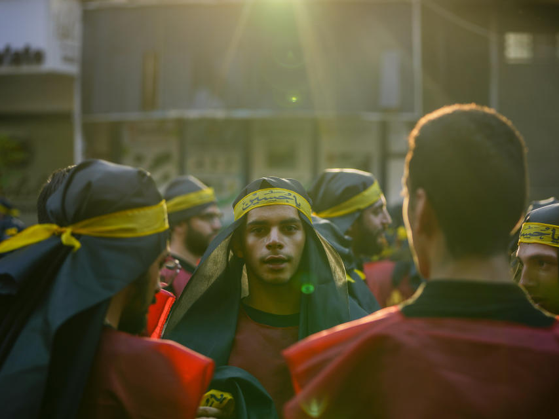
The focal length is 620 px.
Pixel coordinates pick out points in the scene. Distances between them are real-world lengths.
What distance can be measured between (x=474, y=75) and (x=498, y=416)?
624 inches

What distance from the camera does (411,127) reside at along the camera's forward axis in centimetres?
1711

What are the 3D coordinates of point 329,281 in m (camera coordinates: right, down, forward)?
(0.29, 0.41, 3.52)

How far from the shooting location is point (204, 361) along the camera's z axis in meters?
2.18

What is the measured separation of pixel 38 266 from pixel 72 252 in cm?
13

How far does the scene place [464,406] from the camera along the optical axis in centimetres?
170

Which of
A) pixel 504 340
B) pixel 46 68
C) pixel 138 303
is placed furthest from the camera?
pixel 46 68

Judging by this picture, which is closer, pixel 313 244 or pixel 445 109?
pixel 445 109

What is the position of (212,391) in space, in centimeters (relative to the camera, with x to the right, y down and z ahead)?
(-31, 84, 286)

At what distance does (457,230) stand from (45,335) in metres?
1.40

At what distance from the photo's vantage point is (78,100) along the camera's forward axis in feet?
60.5

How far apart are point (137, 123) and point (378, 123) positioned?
6.82 m

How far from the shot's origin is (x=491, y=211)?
1.85 meters

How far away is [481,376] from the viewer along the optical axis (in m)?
1.72

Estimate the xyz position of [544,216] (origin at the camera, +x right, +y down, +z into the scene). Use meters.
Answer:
(1.53, 0.04, 3.56)

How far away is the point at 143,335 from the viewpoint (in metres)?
2.45

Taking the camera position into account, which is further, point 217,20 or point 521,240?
point 217,20

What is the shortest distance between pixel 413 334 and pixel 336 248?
259cm

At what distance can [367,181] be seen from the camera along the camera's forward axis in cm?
551

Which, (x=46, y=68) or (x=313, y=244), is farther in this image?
(x=46, y=68)

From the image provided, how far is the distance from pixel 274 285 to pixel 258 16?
15.4 metres

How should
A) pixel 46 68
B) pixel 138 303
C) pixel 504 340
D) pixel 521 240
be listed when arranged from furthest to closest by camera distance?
pixel 46 68 → pixel 521 240 → pixel 138 303 → pixel 504 340

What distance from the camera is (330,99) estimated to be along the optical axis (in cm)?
1736
